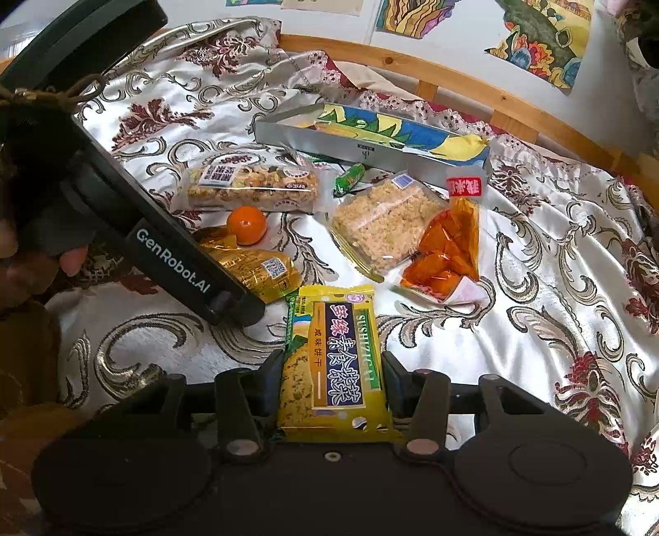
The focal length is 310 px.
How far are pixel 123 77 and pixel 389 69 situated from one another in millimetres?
578

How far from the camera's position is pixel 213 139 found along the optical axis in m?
0.373

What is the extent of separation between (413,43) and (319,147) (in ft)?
1.654

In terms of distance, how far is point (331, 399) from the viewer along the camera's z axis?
119 millimetres

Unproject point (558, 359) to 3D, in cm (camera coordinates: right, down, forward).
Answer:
(17.0, 5.6, 18.3)

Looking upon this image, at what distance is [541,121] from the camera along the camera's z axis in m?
0.506

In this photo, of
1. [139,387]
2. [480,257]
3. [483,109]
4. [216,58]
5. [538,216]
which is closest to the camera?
[139,387]

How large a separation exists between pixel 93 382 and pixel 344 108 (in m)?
0.647

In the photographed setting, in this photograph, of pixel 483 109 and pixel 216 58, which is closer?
pixel 216 58

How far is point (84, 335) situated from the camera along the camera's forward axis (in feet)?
0.411

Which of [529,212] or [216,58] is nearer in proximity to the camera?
[529,212]

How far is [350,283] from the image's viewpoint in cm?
22.4

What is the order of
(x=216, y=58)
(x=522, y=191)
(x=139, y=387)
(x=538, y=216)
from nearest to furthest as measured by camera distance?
(x=139, y=387), (x=538, y=216), (x=522, y=191), (x=216, y=58)

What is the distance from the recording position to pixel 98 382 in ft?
0.365

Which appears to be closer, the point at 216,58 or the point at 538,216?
the point at 538,216

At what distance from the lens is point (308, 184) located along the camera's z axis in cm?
26.2

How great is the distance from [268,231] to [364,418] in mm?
186

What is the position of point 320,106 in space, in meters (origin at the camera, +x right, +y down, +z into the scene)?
(-0.027, -0.383, 0.584)

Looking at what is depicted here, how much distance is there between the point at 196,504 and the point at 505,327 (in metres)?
0.228

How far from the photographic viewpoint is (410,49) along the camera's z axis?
0.598 metres

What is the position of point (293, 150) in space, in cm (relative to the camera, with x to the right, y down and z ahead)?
(-5.7, -19.1, 40.9)

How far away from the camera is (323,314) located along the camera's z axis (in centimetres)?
15.9

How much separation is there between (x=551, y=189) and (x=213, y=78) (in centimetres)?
70.2
